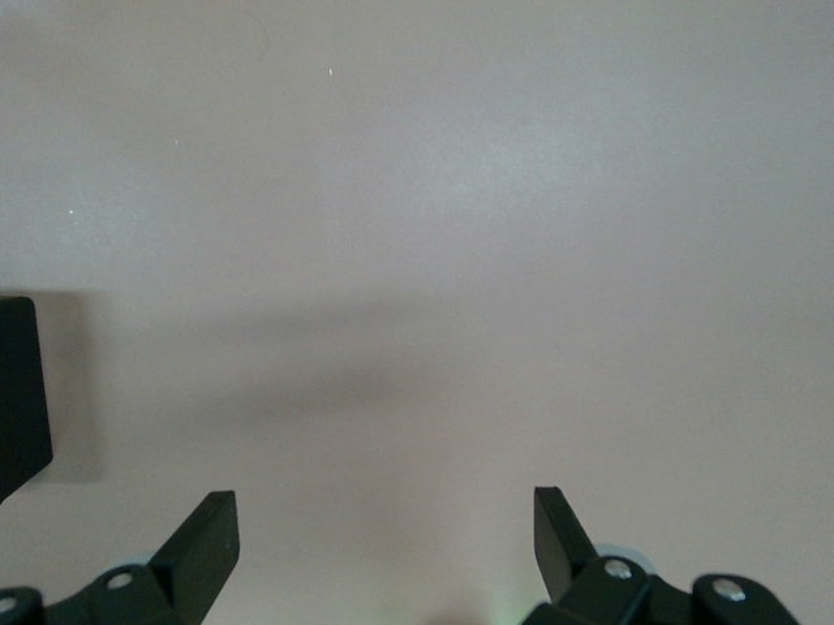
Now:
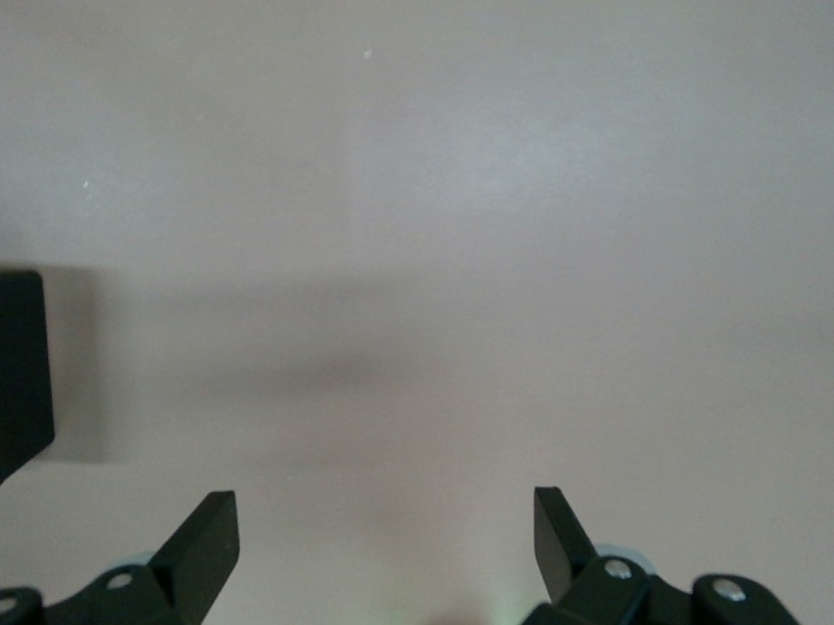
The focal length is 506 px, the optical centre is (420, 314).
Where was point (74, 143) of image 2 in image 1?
[59, 174]
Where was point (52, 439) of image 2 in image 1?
[51, 459]
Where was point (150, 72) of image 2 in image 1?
[126, 102]
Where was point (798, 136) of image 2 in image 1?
[751, 123]
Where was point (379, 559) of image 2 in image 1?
[374, 561]
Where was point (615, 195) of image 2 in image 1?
[579, 192]
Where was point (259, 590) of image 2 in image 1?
[259, 598]
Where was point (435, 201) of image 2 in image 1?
[405, 207]
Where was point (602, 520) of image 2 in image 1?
[591, 511]
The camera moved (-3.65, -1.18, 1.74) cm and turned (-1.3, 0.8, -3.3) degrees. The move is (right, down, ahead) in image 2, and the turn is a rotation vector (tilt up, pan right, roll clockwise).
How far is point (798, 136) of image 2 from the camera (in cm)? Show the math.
Match in image 1: (751, 123)
Lens distortion: small
Corrected for the turn = (751, 123) rotated by (1.3, -0.8, 3.3) degrees = (754, 131)
Parallax in x = 754 − 798 = -44 px
Pixels from centre = 754 − 420 = 334 px
Depth = (focal length × move right − pixels from centre × move ahead) ÷ parallax = (506 × (-3.65) − 334 × 1.74) ÷ (-44) = (-1846.9 − 581.16) ÷ (-44) = -2428.06 ÷ (-44) = 55.2 cm
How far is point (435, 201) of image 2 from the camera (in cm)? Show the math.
Match in image 1: (405, 207)
Lens distortion: small
Corrected for the turn = (405, 207) rotated by (1.3, -0.8, 3.3) degrees = (404, 194)
Parallax in x = 404 − 435 = -31 px
Pixels from centre = 404 − 420 = -16 px
Depth = (focal length × move right − pixels from centre × move ahead) ÷ parallax = (506 × (-3.65) − (-16) × 1.74) ÷ (-31) = (-1846.9 − (-27.84)) ÷ (-31) = -1819.06 ÷ (-31) = 58.7 cm
